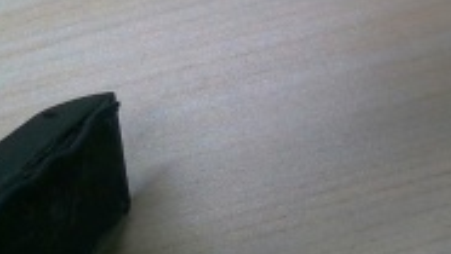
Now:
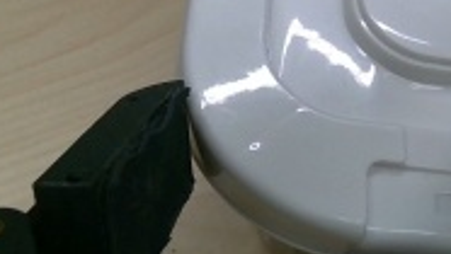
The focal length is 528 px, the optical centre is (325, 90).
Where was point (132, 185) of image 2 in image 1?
on the gripper
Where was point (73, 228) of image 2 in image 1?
on the gripper
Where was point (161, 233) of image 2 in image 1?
on the gripper
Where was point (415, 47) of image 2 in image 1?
out of view
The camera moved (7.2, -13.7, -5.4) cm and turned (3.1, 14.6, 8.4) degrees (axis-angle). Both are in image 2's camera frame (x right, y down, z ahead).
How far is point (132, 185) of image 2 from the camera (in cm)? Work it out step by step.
Match in image 1: it moves with the camera, so can't triangulate
Estimated depth ≈ 7.3 cm
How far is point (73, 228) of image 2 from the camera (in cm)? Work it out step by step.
Match in image 1: it moves with the camera, so can't triangulate
Estimated depth ≈ 6.7 cm
